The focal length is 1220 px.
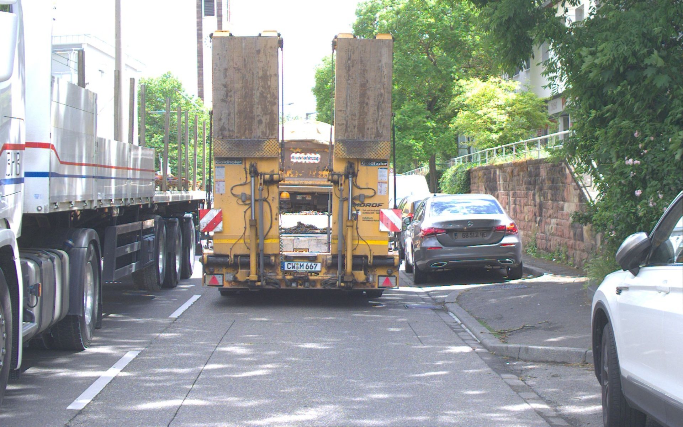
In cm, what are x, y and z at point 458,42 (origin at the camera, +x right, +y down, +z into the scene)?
(402, -560, 4128)

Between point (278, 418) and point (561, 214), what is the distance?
14.8 metres

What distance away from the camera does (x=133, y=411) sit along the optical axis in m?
8.45

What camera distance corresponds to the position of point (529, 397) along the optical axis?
30.2ft

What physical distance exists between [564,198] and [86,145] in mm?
13057

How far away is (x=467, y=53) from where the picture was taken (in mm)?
41735

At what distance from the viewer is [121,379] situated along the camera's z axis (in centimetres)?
992

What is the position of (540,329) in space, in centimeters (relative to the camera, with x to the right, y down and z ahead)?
(210, 124, 1269)

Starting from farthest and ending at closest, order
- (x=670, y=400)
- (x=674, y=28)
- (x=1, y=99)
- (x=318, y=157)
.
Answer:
(x=318, y=157), (x=674, y=28), (x=1, y=99), (x=670, y=400)

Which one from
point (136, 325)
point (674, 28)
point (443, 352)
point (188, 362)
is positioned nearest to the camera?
point (188, 362)

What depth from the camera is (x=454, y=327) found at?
1381 centimetres

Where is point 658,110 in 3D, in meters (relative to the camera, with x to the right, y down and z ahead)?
(3.40, -1.04, 12.97)

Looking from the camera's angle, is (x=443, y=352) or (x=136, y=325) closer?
(x=443, y=352)

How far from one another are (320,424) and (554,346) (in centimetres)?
371

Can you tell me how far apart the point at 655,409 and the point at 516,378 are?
3830mm

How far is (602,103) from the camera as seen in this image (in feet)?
44.0

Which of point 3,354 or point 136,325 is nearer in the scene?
point 3,354

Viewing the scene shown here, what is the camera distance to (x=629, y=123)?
13.1 metres

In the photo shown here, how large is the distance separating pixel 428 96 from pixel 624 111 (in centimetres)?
2931

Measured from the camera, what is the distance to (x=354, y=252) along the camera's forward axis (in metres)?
15.2

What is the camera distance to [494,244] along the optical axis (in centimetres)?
1929

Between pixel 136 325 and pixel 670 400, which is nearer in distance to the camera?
pixel 670 400

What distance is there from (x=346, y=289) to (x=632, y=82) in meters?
4.37
